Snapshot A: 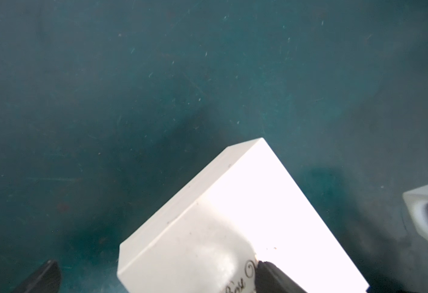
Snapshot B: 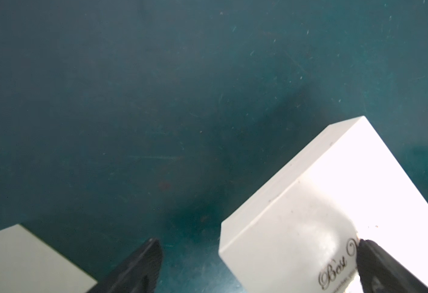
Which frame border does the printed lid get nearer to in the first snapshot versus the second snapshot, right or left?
Left

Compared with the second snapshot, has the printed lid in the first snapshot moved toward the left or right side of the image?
Left

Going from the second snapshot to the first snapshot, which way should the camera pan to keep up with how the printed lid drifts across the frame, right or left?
Left

